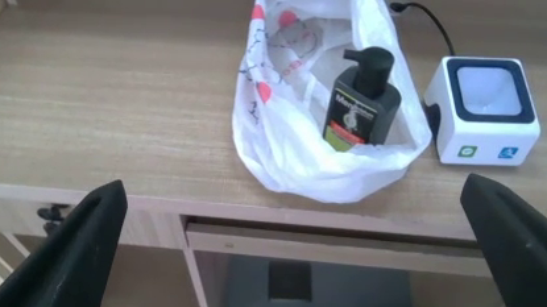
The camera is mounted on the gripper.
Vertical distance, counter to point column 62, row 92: 0 millimeters
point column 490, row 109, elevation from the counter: 57 millimeters
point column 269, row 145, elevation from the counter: 54 millimeters
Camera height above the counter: 382 millimeters
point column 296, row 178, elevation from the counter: 59 millimeters
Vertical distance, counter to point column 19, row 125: 0 millimeters
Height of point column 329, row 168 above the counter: 84 millimeters
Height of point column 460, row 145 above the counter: 32 millimeters
